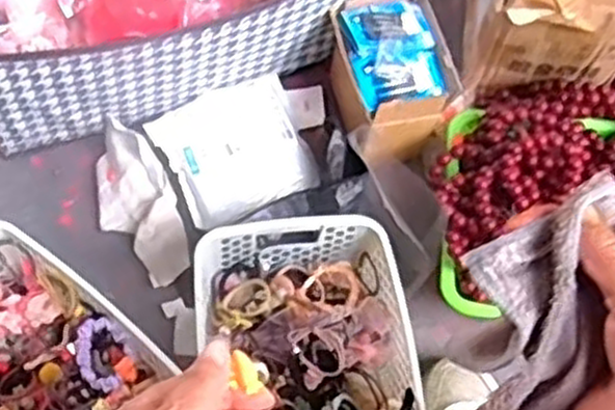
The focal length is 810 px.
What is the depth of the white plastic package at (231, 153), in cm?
90.4
